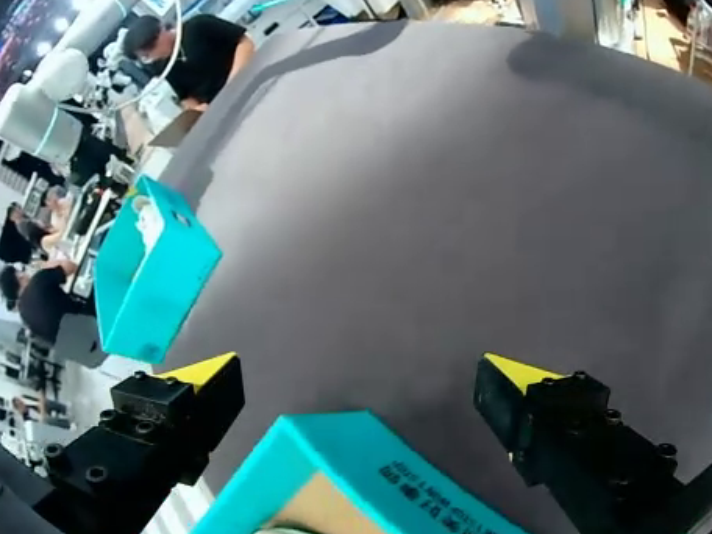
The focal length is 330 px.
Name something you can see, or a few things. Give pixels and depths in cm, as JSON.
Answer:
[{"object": "box wall", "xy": [381, 478], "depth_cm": 23.5}]

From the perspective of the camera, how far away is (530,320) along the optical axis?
303 mm

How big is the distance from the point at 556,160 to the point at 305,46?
0.780 meters

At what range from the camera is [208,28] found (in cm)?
116.2

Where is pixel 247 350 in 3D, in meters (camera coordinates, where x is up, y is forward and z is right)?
(-0.133, 0.488, -0.169)

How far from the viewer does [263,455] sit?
0.249m

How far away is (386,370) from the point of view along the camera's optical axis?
1.206ft

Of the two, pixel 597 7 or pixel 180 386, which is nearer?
pixel 180 386

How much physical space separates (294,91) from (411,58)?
0.307 metres

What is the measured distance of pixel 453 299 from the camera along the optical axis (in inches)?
14.01

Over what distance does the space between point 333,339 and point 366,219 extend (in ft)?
0.556

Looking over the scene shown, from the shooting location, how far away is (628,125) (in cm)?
28.7

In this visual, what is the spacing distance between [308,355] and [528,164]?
0.375m

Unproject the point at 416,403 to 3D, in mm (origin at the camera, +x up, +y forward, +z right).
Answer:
(-151, 337, 65)

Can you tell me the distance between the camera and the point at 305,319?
17.77 inches

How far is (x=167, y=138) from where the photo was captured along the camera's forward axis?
1.189 metres

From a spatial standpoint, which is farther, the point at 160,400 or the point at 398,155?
the point at 398,155

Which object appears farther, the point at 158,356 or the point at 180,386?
the point at 158,356
